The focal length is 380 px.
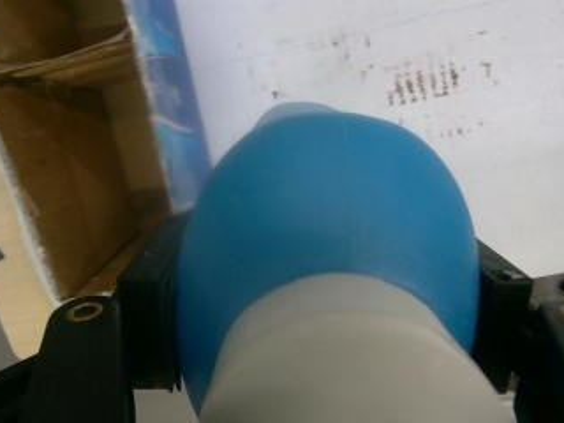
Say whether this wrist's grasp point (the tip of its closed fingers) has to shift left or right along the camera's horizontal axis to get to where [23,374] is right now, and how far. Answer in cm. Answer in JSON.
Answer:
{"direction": "left", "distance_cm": 5.0}

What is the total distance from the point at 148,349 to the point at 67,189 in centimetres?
25.6

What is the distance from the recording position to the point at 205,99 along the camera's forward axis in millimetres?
382

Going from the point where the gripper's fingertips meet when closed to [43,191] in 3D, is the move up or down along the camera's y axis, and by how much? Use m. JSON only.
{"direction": "up", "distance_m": 0.021}

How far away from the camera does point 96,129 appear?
0.346 meters

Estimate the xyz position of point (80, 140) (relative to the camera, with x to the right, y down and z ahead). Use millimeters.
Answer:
(-172, -61, 314)

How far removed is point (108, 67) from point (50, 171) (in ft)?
0.292

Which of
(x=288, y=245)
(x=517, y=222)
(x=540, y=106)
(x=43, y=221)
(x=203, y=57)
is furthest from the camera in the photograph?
(x=517, y=222)

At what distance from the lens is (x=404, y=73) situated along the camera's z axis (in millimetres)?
388

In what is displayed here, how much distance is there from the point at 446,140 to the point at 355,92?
11.0cm

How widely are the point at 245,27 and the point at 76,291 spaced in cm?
28.2

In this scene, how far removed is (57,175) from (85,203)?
0.037 m

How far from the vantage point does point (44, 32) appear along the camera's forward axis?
292mm

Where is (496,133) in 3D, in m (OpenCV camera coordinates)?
(0.223, -0.082, 0.408)

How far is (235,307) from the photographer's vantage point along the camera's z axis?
70 millimetres

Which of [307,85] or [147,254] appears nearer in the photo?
[147,254]

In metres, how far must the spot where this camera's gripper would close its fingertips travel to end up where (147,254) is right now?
0.046

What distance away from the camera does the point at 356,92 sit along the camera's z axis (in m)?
0.390

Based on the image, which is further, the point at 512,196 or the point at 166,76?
the point at 512,196

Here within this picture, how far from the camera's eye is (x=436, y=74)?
390 millimetres

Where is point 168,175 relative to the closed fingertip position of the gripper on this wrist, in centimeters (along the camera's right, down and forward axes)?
(-7.7, -2.9, 12.4)

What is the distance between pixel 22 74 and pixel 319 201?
0.871 ft

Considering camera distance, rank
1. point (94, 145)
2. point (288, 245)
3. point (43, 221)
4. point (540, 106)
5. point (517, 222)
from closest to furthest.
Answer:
point (288, 245)
point (43, 221)
point (94, 145)
point (540, 106)
point (517, 222)

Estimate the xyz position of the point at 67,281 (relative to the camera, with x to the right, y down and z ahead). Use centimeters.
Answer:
(-15.3, 5.0, 26.4)

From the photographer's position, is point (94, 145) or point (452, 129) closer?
point (94, 145)

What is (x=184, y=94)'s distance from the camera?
1.058ft

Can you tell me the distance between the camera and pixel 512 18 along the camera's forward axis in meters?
0.381
